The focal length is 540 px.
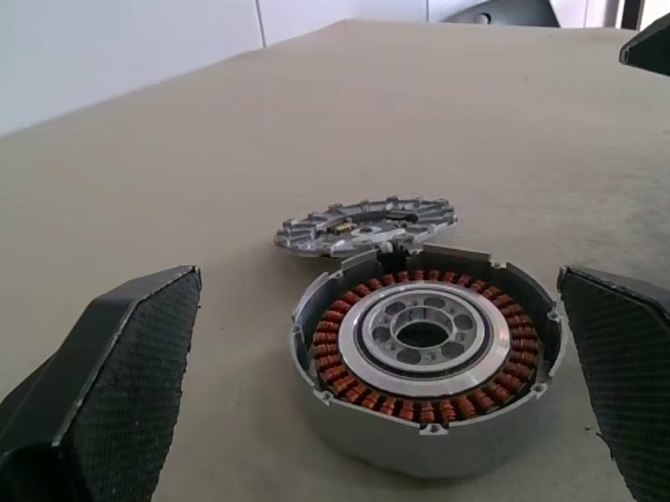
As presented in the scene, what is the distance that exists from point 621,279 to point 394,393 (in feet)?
0.28

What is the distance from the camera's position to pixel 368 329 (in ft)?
0.59

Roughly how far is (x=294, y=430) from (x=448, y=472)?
56mm

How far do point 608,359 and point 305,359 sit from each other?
0.12 metres

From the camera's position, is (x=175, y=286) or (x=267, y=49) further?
(x=267, y=49)

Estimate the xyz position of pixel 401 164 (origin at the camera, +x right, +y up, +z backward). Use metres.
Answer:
(0.043, 0.058, -0.351)

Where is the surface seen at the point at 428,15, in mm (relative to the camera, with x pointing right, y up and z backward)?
(164, 419, -923)

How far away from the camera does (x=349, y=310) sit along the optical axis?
19.0cm

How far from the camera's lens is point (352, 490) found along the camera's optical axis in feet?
0.54

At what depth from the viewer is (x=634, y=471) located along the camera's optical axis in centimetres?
7.9

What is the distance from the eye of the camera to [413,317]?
7.29 inches

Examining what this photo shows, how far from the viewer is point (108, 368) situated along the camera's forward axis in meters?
0.07

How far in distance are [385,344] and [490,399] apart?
38mm

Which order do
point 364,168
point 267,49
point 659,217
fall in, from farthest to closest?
point 267,49 > point 364,168 > point 659,217

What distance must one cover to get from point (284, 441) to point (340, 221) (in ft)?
0.37

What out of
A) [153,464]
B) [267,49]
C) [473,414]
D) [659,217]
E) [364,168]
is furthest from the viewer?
[267,49]

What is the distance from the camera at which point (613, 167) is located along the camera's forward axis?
0.32 meters

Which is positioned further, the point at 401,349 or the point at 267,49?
the point at 267,49

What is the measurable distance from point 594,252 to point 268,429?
0.17 metres

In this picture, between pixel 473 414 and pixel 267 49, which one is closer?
pixel 473 414

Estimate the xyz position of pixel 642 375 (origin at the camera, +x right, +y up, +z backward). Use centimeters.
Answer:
(4.4, -1.8, -7.6)

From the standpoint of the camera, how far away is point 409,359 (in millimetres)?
174

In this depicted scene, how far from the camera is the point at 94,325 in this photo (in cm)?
7.1
